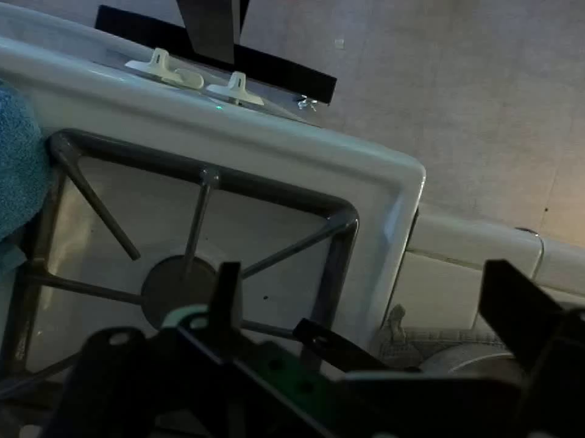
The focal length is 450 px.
Input: Estimate depth: the spot at pixel (102, 341). Report lengths in m. Digits only.
Output: 0.104
Input: Camera-to-spot at pixel (411, 145) range in m? Digits only.
Output: 1.328
Input: Compared with the spot at pixel (431, 276), is the spot at pixel (404, 66) closer to the camera?
Output: Nope
